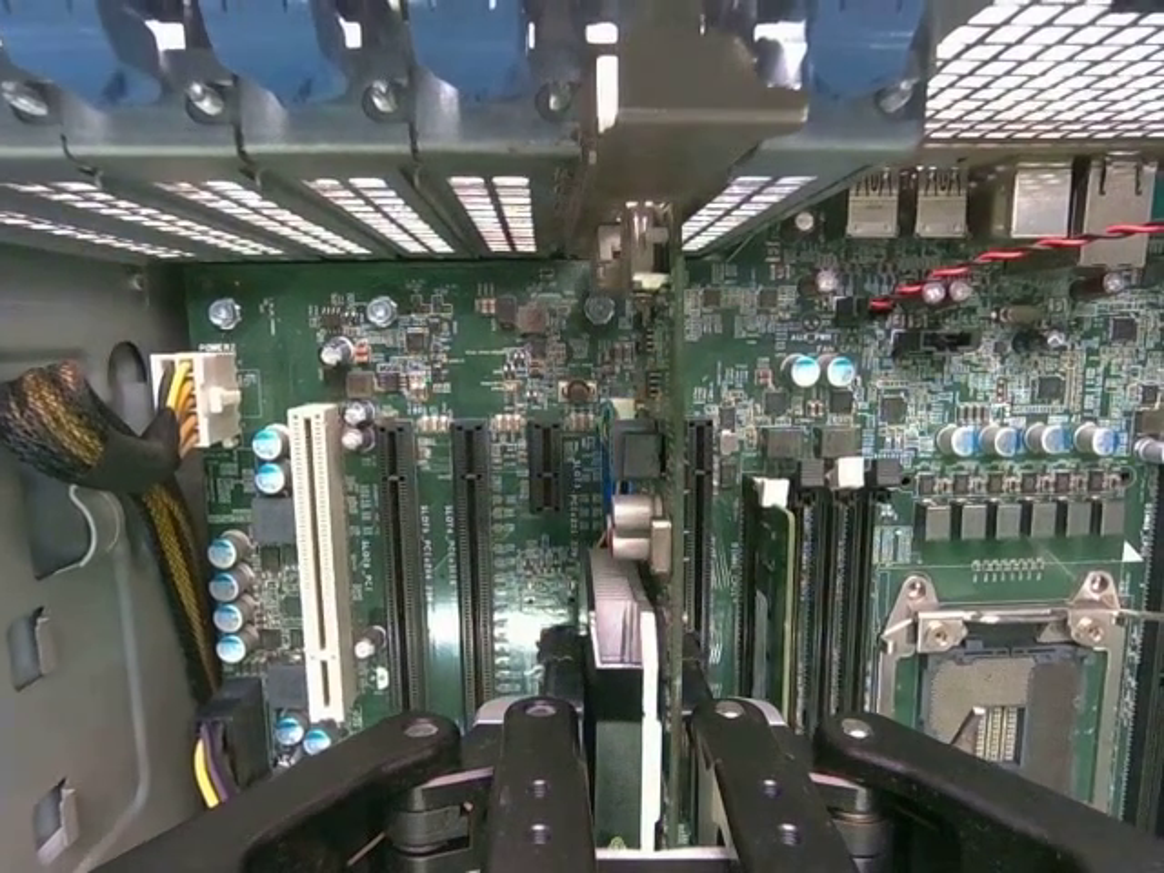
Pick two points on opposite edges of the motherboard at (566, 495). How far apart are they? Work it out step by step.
Physical size ≈ 27.3 cm
Edge pixels: (205, 474), (1151, 530)
Apparent size = √((1151 − 205)² + (530 − 474)²) = 948 px
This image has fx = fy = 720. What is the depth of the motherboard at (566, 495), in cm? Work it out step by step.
Distance from the camera = focal length × physical size ÷ apparent size = 720 × 27.3 ÷ 948 = 20.7 cm
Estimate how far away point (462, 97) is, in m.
0.083
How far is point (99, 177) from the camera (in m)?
0.094
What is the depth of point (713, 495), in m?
0.202
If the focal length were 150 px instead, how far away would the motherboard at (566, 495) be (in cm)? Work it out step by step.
Distance from the camera = focal length × physical size ÷ apparent size = 150 × 27.3 ÷ 948 = 4.3 cm
